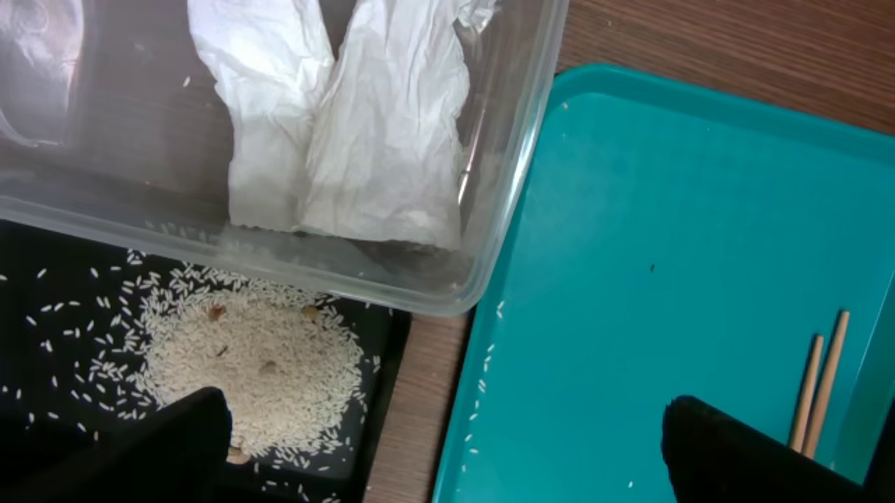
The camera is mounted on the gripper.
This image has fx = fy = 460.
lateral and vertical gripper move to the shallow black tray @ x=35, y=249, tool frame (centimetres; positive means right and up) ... (-25.5, -4.8)
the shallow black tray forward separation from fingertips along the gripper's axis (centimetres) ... 17.9
